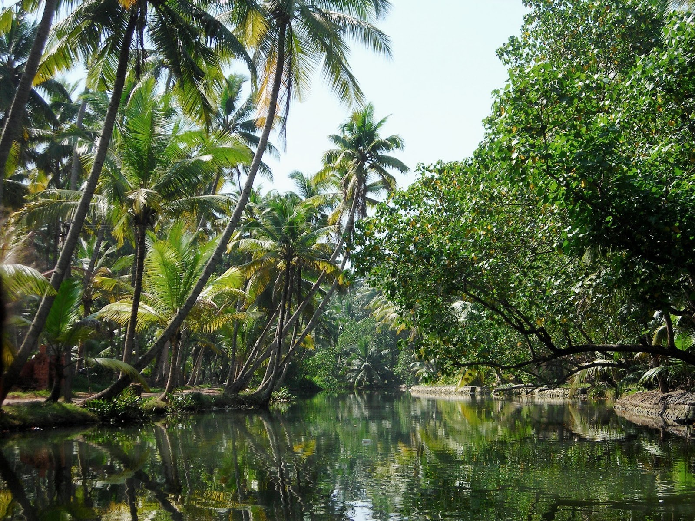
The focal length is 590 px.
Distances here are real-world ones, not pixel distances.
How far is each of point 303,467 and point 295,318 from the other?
1674 centimetres

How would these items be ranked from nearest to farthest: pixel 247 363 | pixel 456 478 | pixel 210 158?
pixel 456 478
pixel 210 158
pixel 247 363

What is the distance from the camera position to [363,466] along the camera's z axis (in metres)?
9.54

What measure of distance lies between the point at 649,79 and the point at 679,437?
8819 millimetres

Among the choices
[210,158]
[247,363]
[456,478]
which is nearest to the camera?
[456,478]

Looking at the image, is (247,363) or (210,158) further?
(247,363)

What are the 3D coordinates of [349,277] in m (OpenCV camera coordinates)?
(0.03, 0.29, 10.19)

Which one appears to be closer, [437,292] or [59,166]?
[437,292]

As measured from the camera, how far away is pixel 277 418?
19.3 metres

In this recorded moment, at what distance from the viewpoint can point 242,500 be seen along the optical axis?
22.9ft

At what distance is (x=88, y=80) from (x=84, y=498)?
11393mm

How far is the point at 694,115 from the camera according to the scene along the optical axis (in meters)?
7.12

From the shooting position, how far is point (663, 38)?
11.2 metres

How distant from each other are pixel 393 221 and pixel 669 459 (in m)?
6.00

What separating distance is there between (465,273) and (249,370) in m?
18.8

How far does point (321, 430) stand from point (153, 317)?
22.0 ft

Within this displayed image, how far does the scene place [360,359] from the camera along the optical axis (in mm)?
53188

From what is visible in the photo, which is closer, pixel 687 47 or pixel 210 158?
pixel 687 47

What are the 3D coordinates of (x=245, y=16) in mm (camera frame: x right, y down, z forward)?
(-2433, -5837, 14078)

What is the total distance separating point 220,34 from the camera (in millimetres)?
14156

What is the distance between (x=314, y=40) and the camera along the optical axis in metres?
15.5

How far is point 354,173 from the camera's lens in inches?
1009

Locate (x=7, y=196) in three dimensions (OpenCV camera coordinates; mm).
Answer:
(-12579, -2352, 21781)
